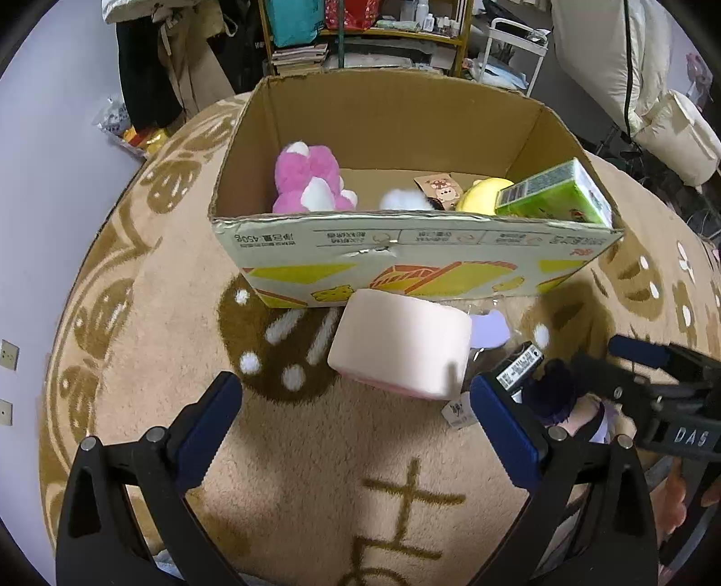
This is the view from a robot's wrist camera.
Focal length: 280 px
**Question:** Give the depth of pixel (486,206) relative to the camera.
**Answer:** I'd estimate 18.6 centimetres.

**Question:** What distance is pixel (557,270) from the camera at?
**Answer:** Its depth is about 16.7 centimetres.

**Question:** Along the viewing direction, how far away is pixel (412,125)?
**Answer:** It's about 20.6 centimetres away.

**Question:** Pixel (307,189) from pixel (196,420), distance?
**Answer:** It's about 15.3 centimetres.

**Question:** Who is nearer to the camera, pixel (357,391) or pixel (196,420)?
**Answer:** That would be pixel (196,420).

